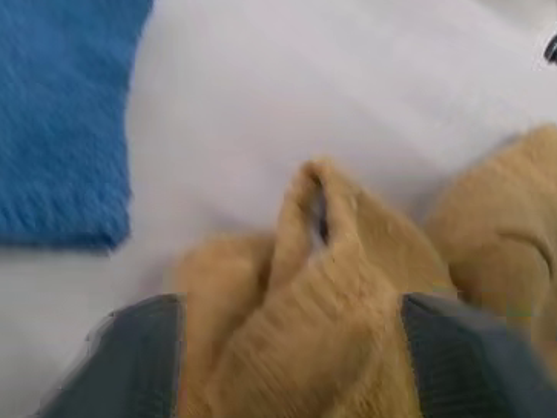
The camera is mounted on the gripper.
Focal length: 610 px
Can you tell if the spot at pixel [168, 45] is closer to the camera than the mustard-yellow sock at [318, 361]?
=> Nope
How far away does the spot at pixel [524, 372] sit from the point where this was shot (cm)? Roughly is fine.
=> 7 centimetres
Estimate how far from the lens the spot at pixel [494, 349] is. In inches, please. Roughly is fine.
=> 3 inches
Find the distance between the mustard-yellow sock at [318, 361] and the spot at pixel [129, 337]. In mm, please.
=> 41 millimetres
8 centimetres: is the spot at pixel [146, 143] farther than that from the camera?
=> Yep
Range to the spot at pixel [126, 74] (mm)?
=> 171 millimetres
